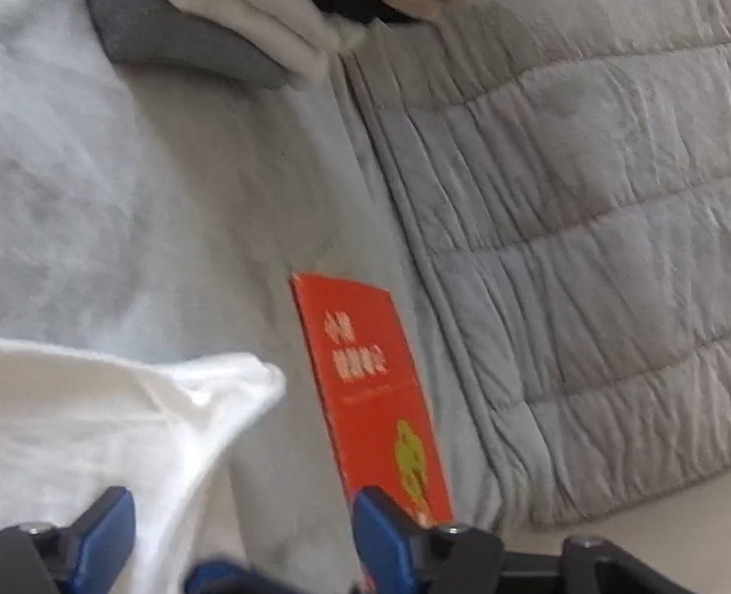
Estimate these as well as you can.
(1) does the surface at (727, 210) sit closer to the lens than the surface at (3, 457) does
Yes or no?
Solution: no
(2) From this vantage point, how far off is the surface at (618, 287)? Use a full sentence.
Solution: Relative to the camera, the surface at (618, 287) sits at a depth of 514mm.
(3) I need to know which is nearer the camera, the surface at (187, 62) or the surface at (519, 169). Use a full sentence.
Solution: Of the two, the surface at (187, 62) and the surface at (519, 169), the one nearest the camera is the surface at (187, 62).
(4) Find the distance between the surface at (479, 41) and the camera. Tell me briefly.
Solution: The surface at (479, 41) appears at a camera distance of 545mm.
